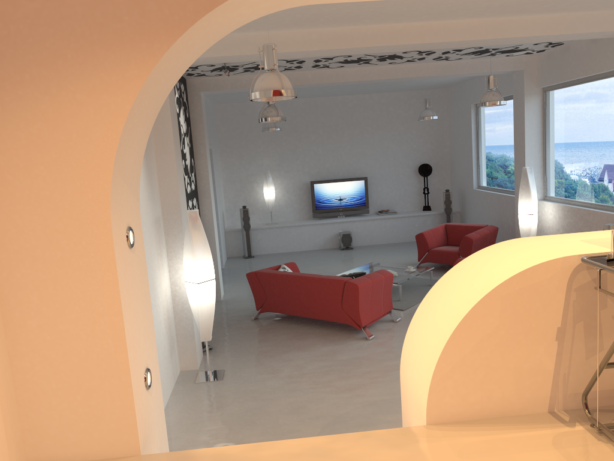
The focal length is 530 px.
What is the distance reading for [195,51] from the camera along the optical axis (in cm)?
250

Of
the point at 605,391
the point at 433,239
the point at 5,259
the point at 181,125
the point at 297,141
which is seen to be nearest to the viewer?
the point at 5,259

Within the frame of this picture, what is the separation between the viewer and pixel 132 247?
97.9 inches

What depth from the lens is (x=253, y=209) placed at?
502 inches

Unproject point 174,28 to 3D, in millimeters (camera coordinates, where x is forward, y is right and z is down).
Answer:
(2135, -531, -810)

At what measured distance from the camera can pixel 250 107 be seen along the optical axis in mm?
12415

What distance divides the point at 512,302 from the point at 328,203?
1028cm

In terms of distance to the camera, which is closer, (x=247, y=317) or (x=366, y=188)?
(x=247, y=317)

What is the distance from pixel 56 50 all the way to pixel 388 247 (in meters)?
10.3

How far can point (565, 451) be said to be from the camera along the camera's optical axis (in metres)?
2.17

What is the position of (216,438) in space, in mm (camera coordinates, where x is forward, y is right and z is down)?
(4394, -751, 1717)

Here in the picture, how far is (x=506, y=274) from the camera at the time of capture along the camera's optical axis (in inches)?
95.6

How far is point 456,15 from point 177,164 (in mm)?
3215

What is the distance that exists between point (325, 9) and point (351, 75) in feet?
11.9

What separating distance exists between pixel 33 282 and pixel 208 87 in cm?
639

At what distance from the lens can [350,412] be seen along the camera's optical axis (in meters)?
4.67

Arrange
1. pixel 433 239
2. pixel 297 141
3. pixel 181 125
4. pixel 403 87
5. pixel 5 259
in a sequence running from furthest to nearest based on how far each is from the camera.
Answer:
pixel 297 141 → pixel 403 87 → pixel 433 239 → pixel 181 125 → pixel 5 259

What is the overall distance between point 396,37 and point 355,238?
7.24 metres

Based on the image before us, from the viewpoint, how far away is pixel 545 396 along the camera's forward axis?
2474 millimetres

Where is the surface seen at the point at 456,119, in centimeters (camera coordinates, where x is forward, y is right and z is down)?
(1220, 343, -255)

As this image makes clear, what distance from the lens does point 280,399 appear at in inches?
197

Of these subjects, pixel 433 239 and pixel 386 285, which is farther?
pixel 433 239
